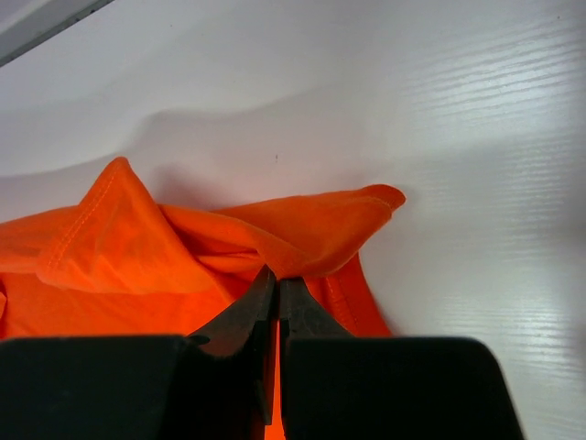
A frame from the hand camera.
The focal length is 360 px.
Ranking pixel column 388, row 155 and pixel column 227, row 137 by depth, the farther comes out as pixel column 227, row 137.
The distance from the camera to pixel column 92, row 230 comes out to 240 millimetres.
In this photo, of pixel column 505, row 359 and pixel column 500, row 61, the more distant one is pixel column 505, row 359.
The camera sees pixel column 499, row 281 at a depth of 205 millimetres.
Pixel column 514, row 139 sits 186 millimetres from the camera.
